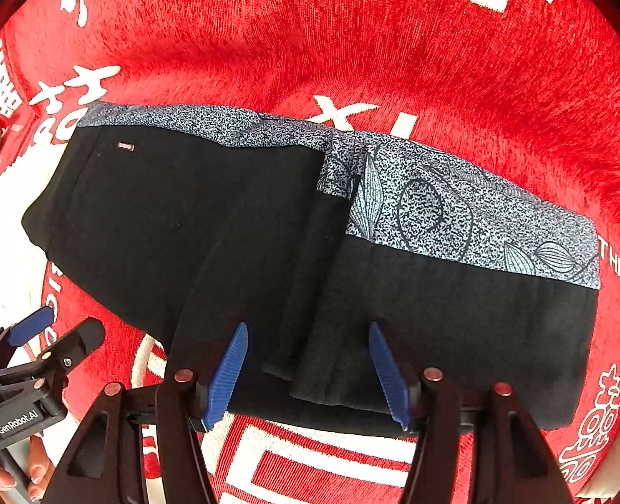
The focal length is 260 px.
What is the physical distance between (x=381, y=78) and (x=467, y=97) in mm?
76

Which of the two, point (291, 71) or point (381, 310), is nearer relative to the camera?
point (381, 310)

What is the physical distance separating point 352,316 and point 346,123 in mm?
151

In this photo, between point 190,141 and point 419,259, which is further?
point 190,141

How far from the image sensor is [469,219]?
0.385 ft

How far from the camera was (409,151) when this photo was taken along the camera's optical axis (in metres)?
0.140

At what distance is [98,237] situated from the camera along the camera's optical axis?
16.7 centimetres

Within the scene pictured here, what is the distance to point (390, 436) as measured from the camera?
4.24 inches

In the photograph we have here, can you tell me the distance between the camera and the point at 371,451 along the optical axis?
129mm

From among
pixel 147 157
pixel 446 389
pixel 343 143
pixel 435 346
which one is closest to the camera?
pixel 446 389

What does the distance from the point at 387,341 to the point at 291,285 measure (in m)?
0.062

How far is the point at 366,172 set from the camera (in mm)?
125

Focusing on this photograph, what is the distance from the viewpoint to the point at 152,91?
214mm

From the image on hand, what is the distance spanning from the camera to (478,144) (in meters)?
0.167

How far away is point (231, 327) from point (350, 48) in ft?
0.693

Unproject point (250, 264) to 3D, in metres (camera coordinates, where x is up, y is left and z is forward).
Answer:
(-0.007, 0.036, 0.153)

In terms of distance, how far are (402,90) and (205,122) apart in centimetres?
16.7

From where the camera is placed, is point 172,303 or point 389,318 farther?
point 172,303

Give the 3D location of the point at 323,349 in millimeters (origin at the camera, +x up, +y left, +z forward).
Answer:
(-45, -6, 112)

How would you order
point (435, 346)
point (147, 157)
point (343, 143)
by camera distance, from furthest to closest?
point (147, 157) → point (343, 143) → point (435, 346)

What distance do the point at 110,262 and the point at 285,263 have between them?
151 mm

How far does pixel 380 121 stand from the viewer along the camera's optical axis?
183mm

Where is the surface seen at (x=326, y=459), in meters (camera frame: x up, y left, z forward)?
(-0.139, -0.012, 0.131)
